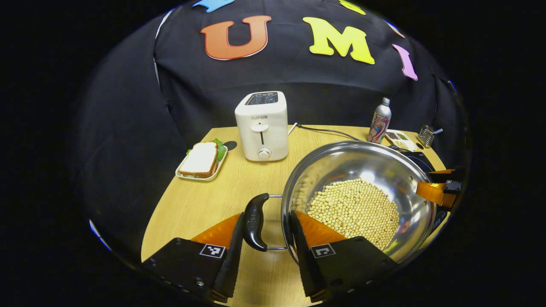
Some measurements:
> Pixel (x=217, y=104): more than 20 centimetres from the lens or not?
Yes.
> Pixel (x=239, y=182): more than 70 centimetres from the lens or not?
No.
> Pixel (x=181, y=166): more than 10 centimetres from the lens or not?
Yes.
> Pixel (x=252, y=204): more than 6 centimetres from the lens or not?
Yes.
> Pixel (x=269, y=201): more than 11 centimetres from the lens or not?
Yes.
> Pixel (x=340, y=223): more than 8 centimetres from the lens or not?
Yes.
